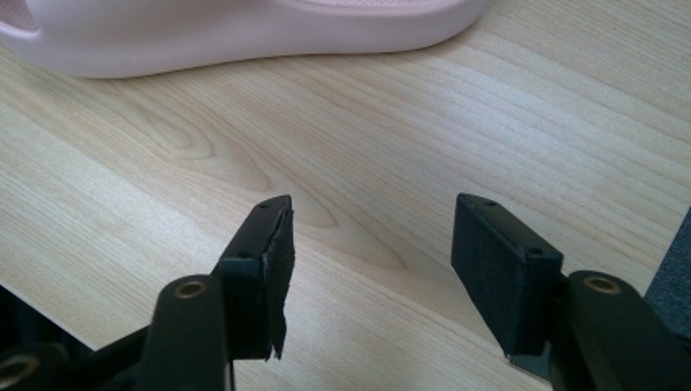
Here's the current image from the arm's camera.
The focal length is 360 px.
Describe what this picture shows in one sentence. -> Two black gripper jaws are open above a light wood-grain surface, with part of a pale pink shoe visible at the top.
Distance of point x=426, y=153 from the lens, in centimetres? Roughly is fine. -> 18
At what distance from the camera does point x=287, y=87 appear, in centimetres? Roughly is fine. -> 19
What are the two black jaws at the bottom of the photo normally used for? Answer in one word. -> Gripping
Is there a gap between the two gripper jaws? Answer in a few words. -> Yes, they are apart.
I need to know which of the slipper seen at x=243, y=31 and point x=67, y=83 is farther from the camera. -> point x=67, y=83
